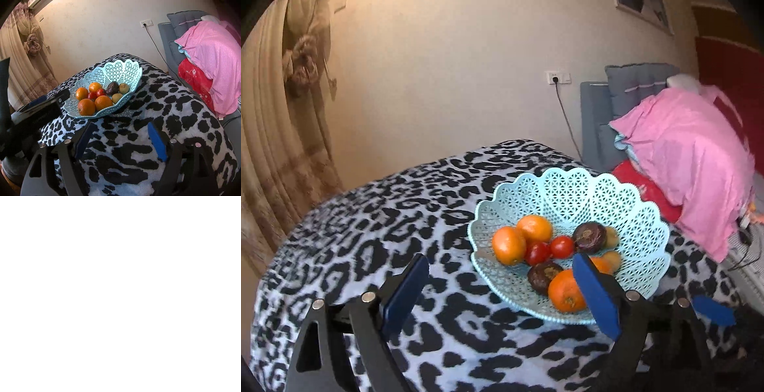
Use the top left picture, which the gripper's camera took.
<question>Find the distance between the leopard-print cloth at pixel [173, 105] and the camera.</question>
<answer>approx. 15.7 centimetres</answer>
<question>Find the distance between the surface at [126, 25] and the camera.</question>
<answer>approx. 91.8 centimetres</answer>
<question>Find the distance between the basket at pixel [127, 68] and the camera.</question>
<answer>approx. 26.1 centimetres</answer>
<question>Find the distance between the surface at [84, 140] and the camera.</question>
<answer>approx. 7.9 centimetres</answer>
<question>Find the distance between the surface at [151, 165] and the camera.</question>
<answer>approx. 9.5 centimetres</answer>
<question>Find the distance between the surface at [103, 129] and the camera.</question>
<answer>approx. 17.7 centimetres</answer>
